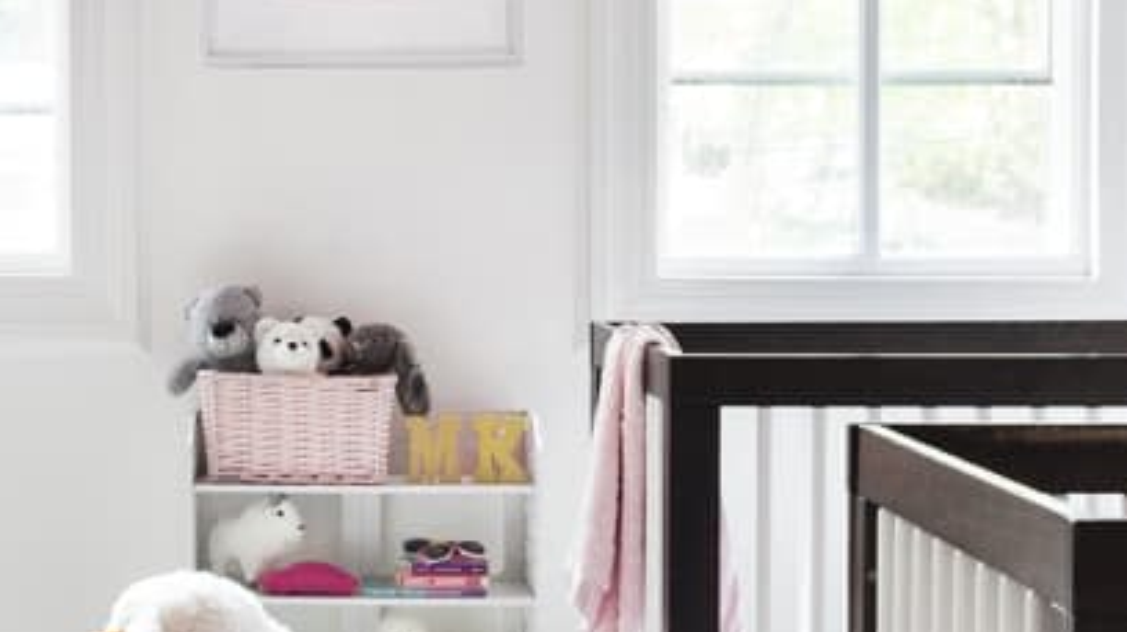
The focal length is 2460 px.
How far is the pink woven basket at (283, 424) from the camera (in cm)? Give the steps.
Edge pixels: (198, 429), (399, 433)
Physical size ≈ 31.4 cm
Size in pixels = sqrt((399 - 198)^2 + (433 - 429)^2) = 201 px
Depth = focal length * physical size / size in pixels = 2460 * 31.4 / 201 = 384.3 cm
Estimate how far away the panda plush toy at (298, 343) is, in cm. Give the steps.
Edge pixels: (254, 347), (343, 347)
Physical size ≈ 14.1 cm
Size in pixels = 343 - 254 = 89 px
Depth = focal length * physical size / size in pixels = 2460 * 14.1 / 89 = 389.7 cm
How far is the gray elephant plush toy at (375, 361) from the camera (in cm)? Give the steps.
Edge pixels: (339, 318), (425, 416)
Physical size ≈ 20.8 cm
Size in pixels = sqrt((425 - 339)^2 + (416 - 318)^2) = 130 px
Depth = focal length * physical size / size in pixels = 2460 * 20.8 / 130 = 393.6 cm
